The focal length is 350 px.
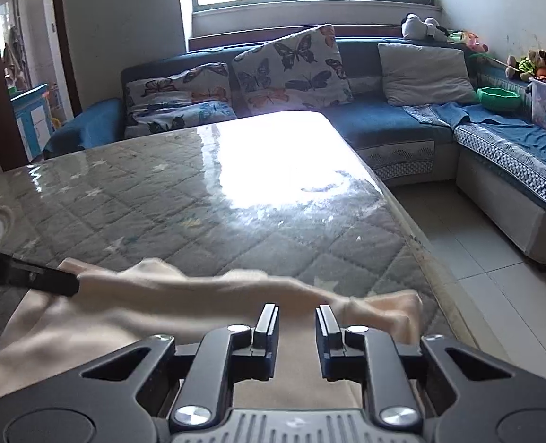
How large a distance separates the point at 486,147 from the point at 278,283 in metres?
1.501

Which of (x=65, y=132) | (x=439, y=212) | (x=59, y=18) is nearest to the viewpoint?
(x=65, y=132)

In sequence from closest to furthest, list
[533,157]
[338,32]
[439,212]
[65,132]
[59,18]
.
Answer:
[533,157] → [65,132] → [439,212] → [59,18] → [338,32]

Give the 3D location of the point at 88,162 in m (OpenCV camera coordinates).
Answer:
(-0.332, -0.107, 0.563)

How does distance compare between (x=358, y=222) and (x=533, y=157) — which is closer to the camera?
(x=358, y=222)

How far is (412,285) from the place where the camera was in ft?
0.794

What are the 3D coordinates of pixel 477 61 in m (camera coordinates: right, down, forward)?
(1.399, -1.128, 1.956)

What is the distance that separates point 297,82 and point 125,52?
114.3cm

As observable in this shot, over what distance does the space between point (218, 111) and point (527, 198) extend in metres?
1.534

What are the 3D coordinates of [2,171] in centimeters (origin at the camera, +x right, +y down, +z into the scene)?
(-220.5, -41.6, 220.9)

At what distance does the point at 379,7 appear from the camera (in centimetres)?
248.9

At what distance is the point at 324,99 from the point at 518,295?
145.1 centimetres

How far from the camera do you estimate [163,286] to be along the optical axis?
8.96 inches

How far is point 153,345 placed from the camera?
83 millimetres

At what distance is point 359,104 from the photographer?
1.921 metres

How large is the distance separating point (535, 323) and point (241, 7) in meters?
2.795

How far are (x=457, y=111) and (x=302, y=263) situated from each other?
5.757 ft

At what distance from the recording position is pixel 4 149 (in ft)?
7.059

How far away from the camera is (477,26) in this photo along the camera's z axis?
208.9 cm

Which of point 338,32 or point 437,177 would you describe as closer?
point 437,177

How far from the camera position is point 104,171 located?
506 millimetres

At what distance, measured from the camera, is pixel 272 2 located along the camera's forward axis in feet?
7.977

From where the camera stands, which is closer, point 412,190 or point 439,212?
point 439,212
